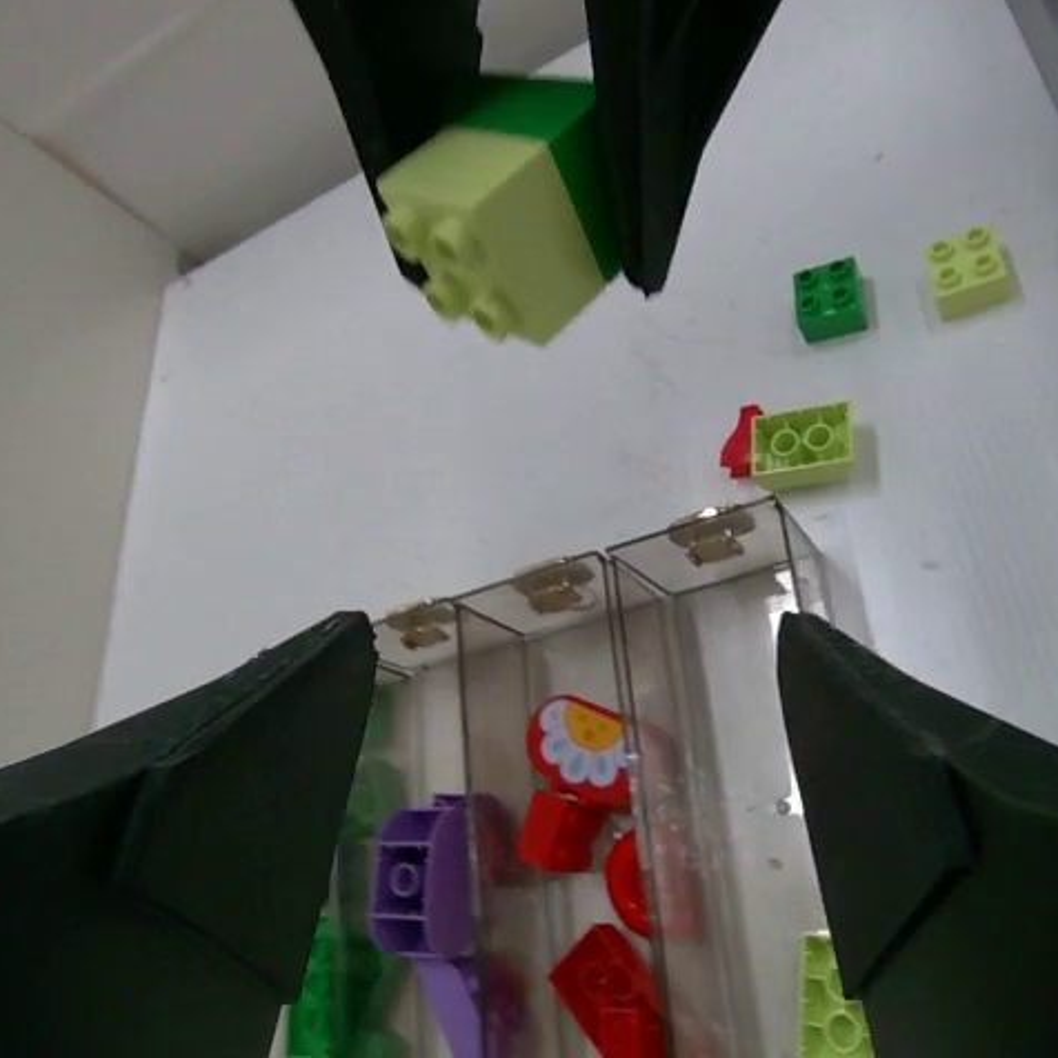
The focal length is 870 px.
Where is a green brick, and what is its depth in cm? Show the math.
Position in the image: (830, 303)
Edges: (821, 266), (838, 335)
Apparent size = sqrt((838 - 821)^2 + (335 - 266)^2) = 71 px
Real size: about 3.6 cm
Distance = focal length * real size / apparent size = 870 * 3.6 / 71 = 44.1 cm
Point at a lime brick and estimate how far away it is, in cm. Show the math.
Position in the image: (967, 270)
Edges: (956, 236), (981, 310)
Apparent size = sqrt((981 - 956)^2 + (310 - 236)^2) = 78 px
Real size: about 3.7 cm
Distance = focal length * real size / apparent size = 870 * 3.7 / 78 = 41.3 cm
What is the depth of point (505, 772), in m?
0.442
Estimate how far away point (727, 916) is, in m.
0.372
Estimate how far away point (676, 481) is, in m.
0.463
